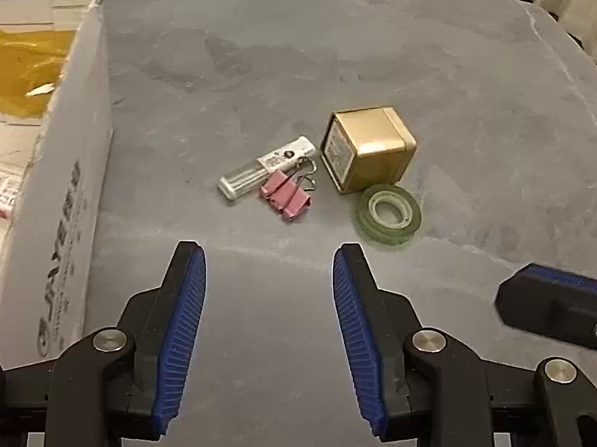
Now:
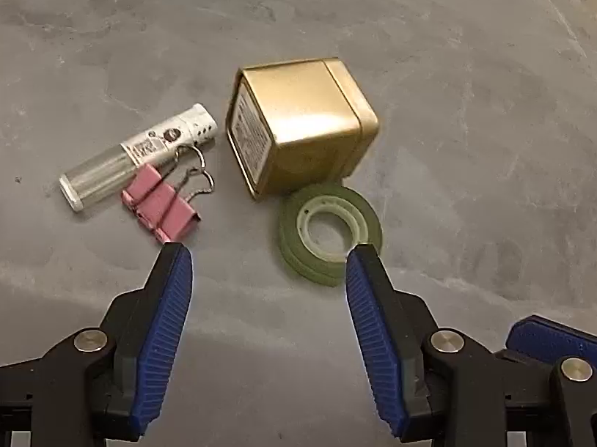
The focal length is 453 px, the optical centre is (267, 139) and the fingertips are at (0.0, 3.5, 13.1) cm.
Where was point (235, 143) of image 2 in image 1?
[327, 160]
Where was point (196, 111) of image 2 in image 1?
[301, 141]
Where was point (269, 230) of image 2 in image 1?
[351, 212]
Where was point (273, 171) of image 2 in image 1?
[353, 175]
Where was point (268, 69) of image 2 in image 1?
[349, 113]
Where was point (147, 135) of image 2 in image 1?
[274, 154]
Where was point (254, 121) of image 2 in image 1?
[343, 143]
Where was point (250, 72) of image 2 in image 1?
[339, 114]
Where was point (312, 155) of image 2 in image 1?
[377, 165]
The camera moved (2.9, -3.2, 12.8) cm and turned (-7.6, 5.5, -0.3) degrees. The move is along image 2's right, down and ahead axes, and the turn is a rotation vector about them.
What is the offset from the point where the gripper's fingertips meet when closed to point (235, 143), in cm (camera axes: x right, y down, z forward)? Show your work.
Match in image 1: (327, 160)
Lens distortion: small
Corrected for the turn = (327, 160) rotated by (7.6, -5.5, 0.3) degrees = (283, 100)
Shift in x = 283 - 235 = 48 px
Pixels from centre = 283 - 267 = 16 px
Depth = (focal length * move right - pixels from centre * move ahead) / shift = (453 * 2.9 - 16 * 12.8) / 48 = (1313.7 - 204.8) / 48 = 1108.9 / 48 = 23.1 cm
Right of the camera = (x - centre x) * depth / focal length = (235 - 267) * 23.1 / 453 = -1.6 cm
Down from the camera = (y - centre y) * depth / focal length = (143 - 139) * 23.1 / 453 = 0.2 cm
From the fingertips = (right, down, depth) - fingertips = (-1.6, 0.2, 23.1) - (0.0, 3.5, 13.1) = (-1.6, -3.3, 10.0) cm
Is that point where the fingertips would close? no
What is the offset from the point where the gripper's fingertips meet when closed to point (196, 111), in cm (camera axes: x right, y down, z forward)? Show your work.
Match in image 1: (301, 141)
Lens distortion: small
Corrected for the turn = (301, 141) rotated by (7.6, -5.5, 0.3) degrees = (258, 81)
Shift in x = 258 - 196 = 62 px
Pixels from centre = 258 - 267 = -9 px
Depth = (focal length * move right - pixels from centre * move ahead) / shift = (453 * 2.9 - (-9) * 12.8) / 62 = (1313.7 - (-115.2)) / 62 = 1428.9 / 62 = 23.0 cm
Right of the camera = (x - centre x) * depth / focal length = (196 - 267) * 23.0 / 453 = -3.6 cm
Down from the camera = (y - centre y) * depth / focal length = (111 - 139) * 23.0 / 453 = -1.4 cm
From the fingertips = (right, down, depth) - fingertips = (-3.6, -1.4, 23.0) - (0.0, 3.5, 13.1) = (-3.6, -4.9, 9.9) cm
Is that point where the fingertips would close? no
